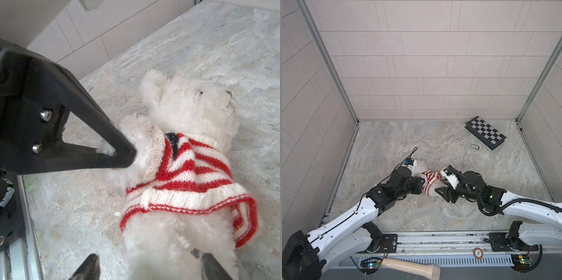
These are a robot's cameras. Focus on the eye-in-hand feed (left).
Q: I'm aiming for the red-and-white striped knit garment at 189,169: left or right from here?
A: right
